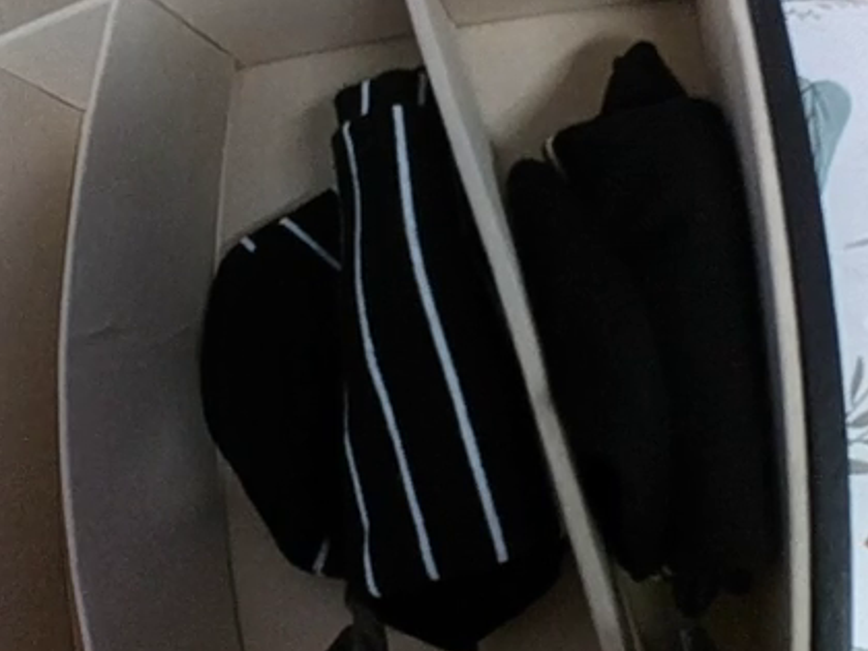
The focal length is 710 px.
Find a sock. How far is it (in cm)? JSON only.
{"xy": [596, 335], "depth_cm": 10.1}
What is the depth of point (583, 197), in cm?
11.2
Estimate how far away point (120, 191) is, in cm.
12.4
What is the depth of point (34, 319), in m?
0.148
